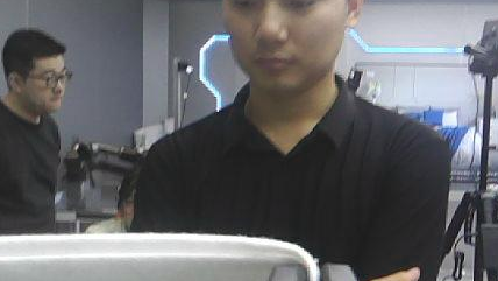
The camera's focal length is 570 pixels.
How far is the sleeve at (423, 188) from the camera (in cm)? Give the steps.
Real size: about 16.3 cm
Edges: (400, 270), (439, 136)
Size in the image = sqrt((439 - 400)^2 + (270 - 136)^2) = 140 px
Distance = focal length * real size / size in the image = 570 * 16.3 / 140 = 66.4 cm
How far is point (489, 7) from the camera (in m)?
4.325
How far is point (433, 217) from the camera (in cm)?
65.5
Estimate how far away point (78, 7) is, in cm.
396.6
